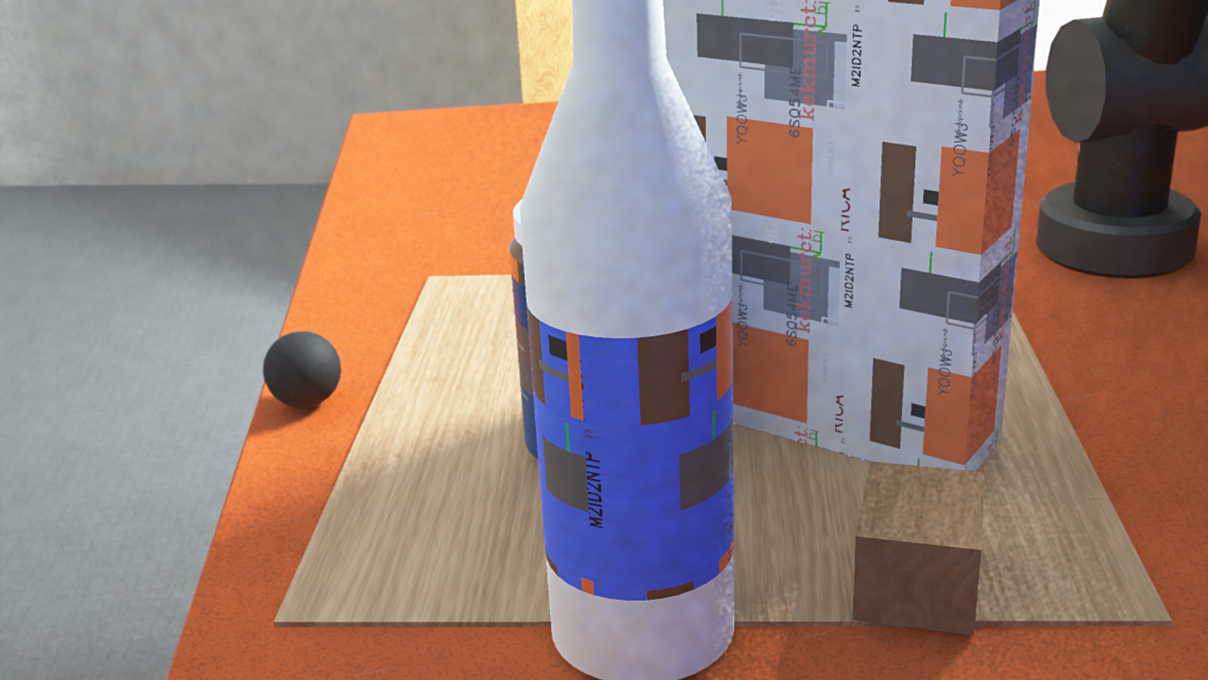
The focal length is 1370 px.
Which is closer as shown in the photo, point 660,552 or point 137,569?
point 660,552

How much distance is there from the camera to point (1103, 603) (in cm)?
57.0

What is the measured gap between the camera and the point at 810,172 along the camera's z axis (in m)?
0.639

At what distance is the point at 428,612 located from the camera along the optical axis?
1.923 feet

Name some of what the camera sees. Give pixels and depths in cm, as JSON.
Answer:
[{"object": "ball", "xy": [302, 369], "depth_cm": 74.3}]

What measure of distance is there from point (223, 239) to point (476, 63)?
70.7cm

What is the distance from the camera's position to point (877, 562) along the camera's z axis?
55.3 centimetres

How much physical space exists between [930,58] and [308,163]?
2.919 metres

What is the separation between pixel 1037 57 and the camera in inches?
119.97

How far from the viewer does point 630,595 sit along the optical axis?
1.704ft

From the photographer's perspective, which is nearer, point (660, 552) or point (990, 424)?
point (660, 552)

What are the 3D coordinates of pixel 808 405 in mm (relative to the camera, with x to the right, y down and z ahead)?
(103, 33, 690)

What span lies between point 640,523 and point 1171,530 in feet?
0.887

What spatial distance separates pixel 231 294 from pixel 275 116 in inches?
27.98

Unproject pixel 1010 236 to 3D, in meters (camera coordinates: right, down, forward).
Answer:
(0.188, -0.048, 0.635)

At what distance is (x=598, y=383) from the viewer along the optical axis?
48.3 centimetres

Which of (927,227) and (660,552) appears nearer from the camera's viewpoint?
(660,552)

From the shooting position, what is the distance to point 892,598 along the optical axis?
558 mm
